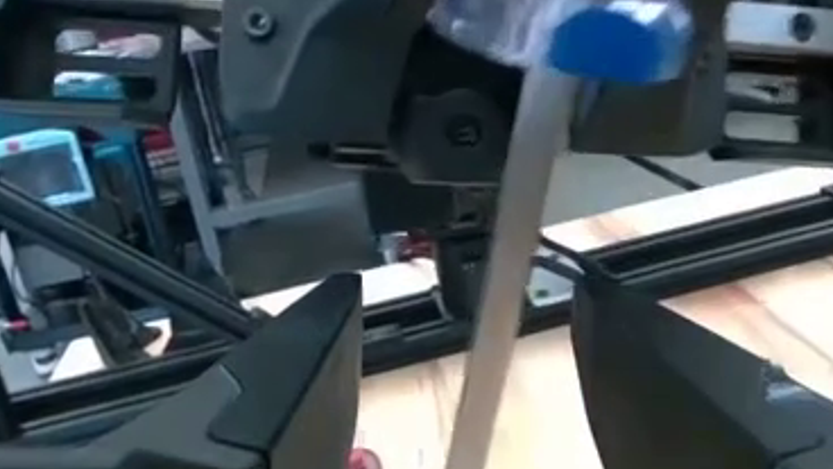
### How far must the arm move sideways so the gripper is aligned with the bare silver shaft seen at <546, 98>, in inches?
0.3 inches to the right

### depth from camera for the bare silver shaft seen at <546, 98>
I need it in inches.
About 3.8 inches

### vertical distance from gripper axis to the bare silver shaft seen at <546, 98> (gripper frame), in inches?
1.2 inches up

